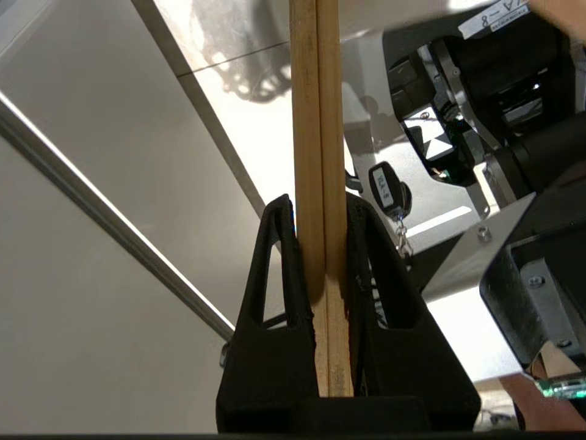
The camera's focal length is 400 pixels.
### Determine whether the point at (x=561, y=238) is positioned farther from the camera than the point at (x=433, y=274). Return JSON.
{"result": false}

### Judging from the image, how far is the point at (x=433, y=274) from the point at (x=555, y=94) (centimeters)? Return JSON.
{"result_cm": 37.4}

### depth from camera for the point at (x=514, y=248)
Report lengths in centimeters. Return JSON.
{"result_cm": 28.7}

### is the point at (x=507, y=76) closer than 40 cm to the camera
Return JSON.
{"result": false}

